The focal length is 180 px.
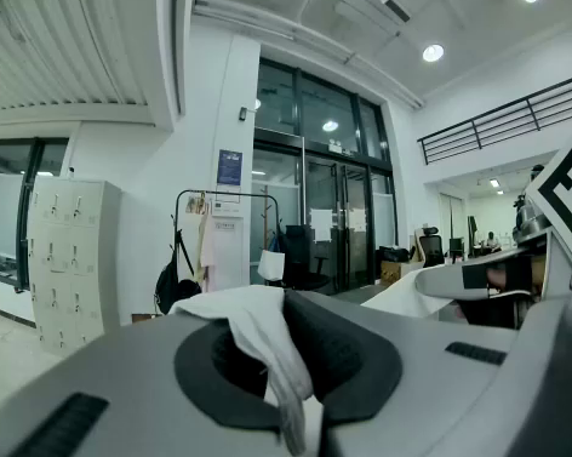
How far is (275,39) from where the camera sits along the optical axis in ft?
8.034

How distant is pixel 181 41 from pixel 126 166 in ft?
5.002

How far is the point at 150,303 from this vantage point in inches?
71.49

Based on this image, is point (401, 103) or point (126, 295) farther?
point (401, 103)

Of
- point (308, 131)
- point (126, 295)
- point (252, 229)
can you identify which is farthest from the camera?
point (308, 131)

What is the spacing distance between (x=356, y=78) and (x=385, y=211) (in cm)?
335.8

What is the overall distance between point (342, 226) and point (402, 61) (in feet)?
14.710

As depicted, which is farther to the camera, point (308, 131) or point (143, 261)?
point (308, 131)

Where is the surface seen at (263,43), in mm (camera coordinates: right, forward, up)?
(-406, 2399, 3449)

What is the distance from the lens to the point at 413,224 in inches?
162.39

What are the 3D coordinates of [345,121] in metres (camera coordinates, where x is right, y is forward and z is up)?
(1.450, 3.789, 2.493)

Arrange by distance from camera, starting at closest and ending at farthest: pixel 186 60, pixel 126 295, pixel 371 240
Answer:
pixel 186 60 → pixel 126 295 → pixel 371 240

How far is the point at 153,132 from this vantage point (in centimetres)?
178.5

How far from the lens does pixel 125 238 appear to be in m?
1.698

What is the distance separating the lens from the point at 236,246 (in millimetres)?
2286

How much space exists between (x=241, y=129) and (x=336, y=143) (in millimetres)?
1948

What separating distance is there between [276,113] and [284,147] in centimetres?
79.4

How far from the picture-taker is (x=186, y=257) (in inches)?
64.90

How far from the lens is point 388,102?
4005mm

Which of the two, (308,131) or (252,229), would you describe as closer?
(252,229)

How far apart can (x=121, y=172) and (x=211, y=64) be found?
6.849 ft

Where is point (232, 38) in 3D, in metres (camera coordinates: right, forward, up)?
(-0.951, 2.137, 3.319)

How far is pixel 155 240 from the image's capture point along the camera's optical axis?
6.083 feet
